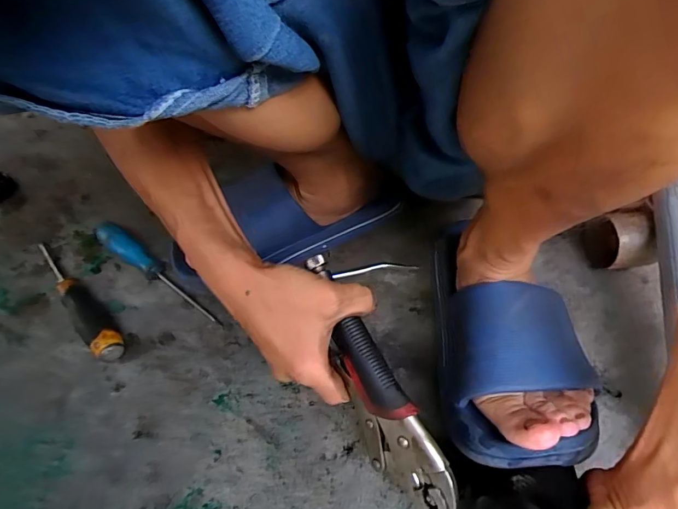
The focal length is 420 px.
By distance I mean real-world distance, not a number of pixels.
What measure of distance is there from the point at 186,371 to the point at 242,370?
0.054 metres

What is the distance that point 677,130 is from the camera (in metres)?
0.137

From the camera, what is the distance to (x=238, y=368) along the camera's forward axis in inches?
16.43

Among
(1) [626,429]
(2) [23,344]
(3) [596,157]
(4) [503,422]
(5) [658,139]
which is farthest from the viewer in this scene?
(2) [23,344]

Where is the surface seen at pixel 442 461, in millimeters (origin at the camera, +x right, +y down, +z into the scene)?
(71, 143, 292)

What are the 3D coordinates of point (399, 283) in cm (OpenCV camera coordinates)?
(6.9, 3.3, 47.7)

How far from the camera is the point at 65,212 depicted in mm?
534

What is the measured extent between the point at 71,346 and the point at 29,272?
0.377 ft

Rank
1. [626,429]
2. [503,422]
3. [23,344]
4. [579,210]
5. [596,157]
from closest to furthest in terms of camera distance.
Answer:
[596,157], [579,210], [503,422], [626,429], [23,344]

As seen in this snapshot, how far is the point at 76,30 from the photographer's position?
6.04 inches

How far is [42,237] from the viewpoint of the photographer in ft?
1.681

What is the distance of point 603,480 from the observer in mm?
271

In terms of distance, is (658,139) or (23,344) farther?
(23,344)

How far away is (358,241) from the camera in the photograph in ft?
1.704

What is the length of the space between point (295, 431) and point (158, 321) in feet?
0.622

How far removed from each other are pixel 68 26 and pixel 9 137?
606mm

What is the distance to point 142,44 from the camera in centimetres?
16.9

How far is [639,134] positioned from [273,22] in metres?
0.140

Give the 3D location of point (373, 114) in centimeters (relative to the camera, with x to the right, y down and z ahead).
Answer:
(2.5, -10.0, 30.4)

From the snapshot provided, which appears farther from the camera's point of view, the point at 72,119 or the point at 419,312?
the point at 419,312

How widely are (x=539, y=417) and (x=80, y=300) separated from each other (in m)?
0.433

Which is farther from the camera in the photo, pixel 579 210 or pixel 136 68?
pixel 579 210

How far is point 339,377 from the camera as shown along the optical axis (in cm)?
33.7
